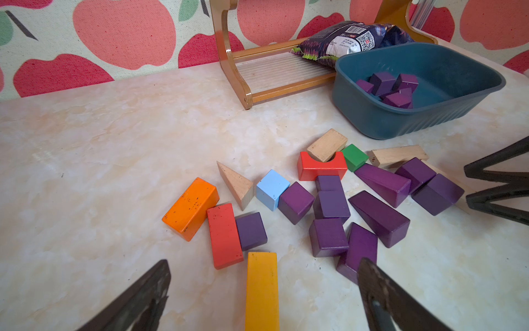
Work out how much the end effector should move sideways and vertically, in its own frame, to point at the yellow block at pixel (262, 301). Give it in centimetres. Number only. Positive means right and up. (0.1, -8.9)
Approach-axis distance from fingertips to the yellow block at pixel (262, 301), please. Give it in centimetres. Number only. 3.2
